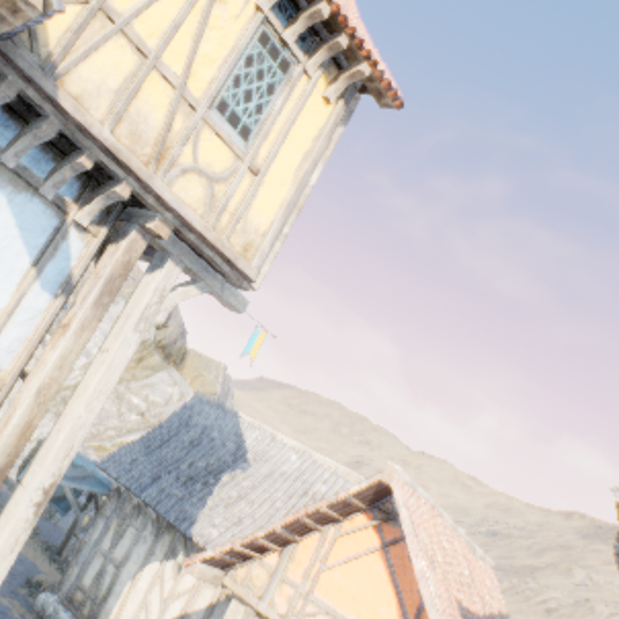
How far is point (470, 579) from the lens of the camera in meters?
14.8

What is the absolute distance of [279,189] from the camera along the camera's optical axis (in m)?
7.71

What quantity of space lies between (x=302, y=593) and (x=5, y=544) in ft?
21.7

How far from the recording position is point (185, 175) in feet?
21.6

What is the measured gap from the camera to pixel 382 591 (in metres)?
11.7

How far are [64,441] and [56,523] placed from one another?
2060 cm

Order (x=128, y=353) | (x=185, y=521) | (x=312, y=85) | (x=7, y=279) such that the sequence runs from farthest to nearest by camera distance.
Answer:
(x=185, y=521), (x=312, y=85), (x=128, y=353), (x=7, y=279)

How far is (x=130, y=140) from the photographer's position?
596cm

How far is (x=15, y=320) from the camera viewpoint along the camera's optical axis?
609cm

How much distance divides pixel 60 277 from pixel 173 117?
200 cm

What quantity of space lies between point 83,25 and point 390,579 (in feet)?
32.0

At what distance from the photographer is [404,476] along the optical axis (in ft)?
38.4

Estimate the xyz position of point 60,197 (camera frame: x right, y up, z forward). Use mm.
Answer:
(-2481, 1108, 6116)

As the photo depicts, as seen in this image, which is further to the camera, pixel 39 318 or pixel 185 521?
pixel 185 521

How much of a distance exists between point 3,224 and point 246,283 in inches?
117

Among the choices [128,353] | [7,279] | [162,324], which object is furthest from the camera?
[162,324]

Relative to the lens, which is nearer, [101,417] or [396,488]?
[396,488]

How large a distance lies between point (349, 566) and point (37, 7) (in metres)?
10.4

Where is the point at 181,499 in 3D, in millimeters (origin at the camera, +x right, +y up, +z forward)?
(-3180, -4399, 16237)

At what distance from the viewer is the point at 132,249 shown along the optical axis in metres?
6.74

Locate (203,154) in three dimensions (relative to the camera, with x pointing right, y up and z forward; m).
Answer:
(-1.12, 1.65, 6.71)

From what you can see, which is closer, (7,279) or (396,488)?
(7,279)

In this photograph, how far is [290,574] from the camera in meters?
12.2
